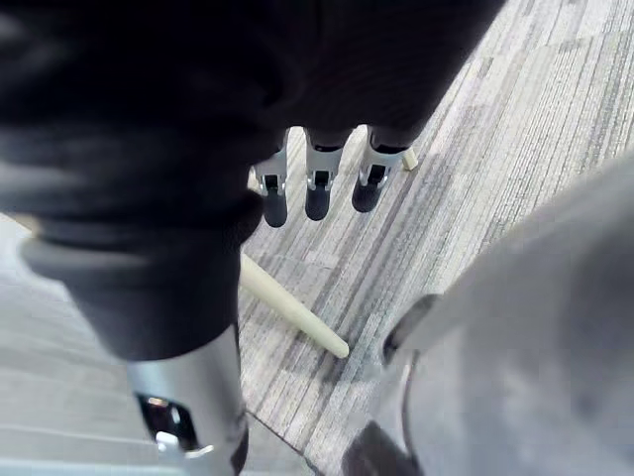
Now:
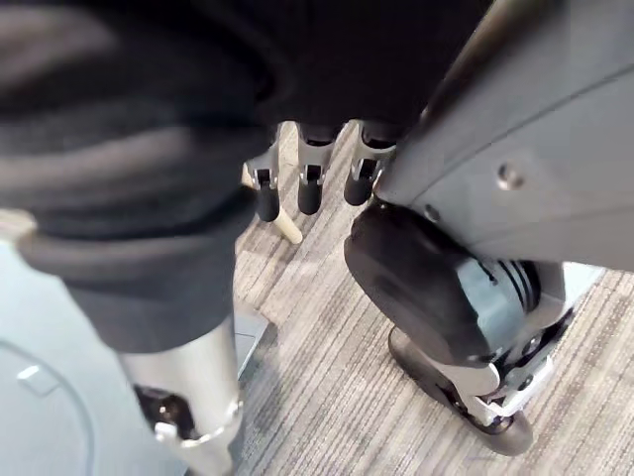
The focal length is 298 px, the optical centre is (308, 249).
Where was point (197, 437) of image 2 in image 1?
on the gripper
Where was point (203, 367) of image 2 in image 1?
on the gripper
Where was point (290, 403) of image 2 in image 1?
out of view
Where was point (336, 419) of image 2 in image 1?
out of view
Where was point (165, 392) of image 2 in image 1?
on the gripper
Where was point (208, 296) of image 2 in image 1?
on the gripper
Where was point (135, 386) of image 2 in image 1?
on the gripper
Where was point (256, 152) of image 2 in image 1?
on the gripper
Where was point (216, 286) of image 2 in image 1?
on the gripper
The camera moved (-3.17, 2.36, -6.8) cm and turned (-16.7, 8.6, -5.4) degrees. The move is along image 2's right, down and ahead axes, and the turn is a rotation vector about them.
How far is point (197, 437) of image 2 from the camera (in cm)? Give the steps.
In image 1: it moves with the camera, so can't triangulate
Depth ≈ 7.9 cm
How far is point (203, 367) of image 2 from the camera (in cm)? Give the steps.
In image 1: it moves with the camera, so can't triangulate
Depth ≈ 7.0 cm
